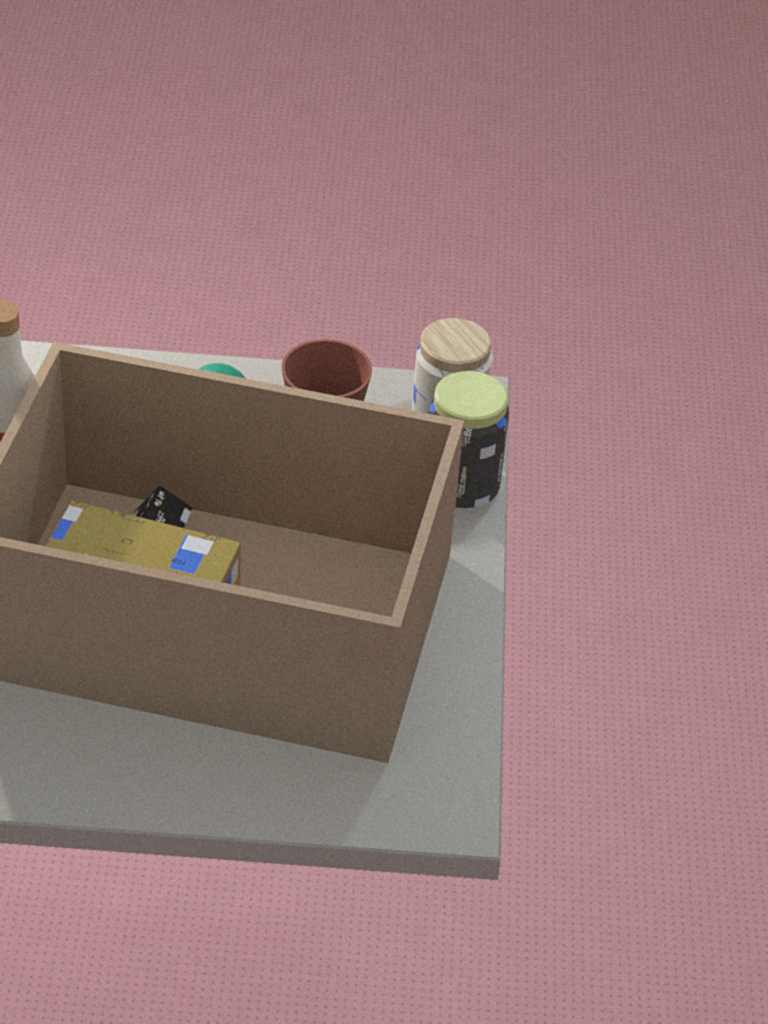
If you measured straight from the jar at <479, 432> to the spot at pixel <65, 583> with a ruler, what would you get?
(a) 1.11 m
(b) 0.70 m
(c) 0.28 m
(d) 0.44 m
d
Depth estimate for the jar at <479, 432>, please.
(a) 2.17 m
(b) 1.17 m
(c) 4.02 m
a
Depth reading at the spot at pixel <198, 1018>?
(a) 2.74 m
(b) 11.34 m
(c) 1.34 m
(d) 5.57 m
a
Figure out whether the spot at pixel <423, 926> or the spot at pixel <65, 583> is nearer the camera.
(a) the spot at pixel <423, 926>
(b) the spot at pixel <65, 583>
b
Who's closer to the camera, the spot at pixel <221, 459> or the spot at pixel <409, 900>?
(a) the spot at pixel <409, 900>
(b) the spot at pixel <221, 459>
b
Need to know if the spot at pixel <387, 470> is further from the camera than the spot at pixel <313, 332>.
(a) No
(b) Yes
a
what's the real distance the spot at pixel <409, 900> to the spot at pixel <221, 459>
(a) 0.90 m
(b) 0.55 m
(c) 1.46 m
a
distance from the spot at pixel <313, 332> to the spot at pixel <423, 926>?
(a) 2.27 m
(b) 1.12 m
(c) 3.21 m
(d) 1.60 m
b
